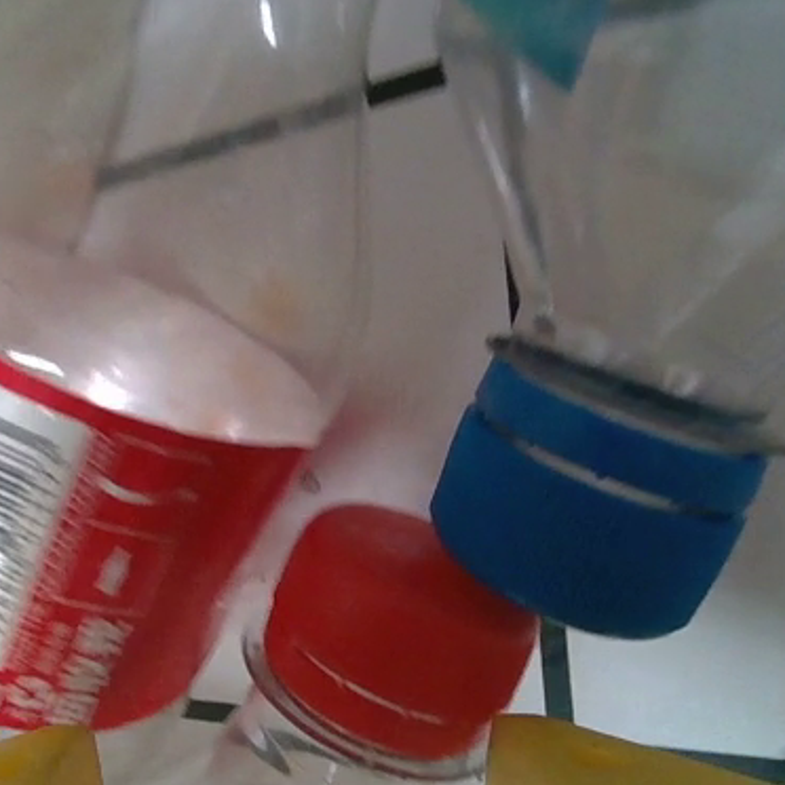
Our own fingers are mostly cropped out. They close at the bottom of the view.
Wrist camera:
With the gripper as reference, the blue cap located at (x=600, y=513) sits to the right.
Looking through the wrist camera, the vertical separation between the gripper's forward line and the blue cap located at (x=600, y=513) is 3.2 centimeters up.
